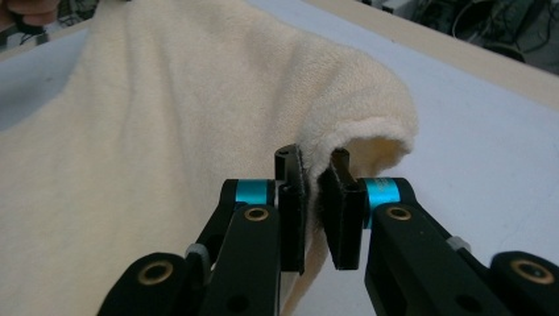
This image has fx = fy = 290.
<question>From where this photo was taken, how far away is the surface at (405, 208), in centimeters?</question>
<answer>7.1</answer>
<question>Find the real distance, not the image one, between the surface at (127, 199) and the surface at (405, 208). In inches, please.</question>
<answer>8.8</answer>
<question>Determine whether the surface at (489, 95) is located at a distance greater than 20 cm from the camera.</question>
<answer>yes</answer>
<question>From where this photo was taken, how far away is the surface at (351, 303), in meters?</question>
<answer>0.165</answer>
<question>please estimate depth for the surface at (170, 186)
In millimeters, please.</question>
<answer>225</answer>
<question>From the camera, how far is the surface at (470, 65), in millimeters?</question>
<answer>292</answer>
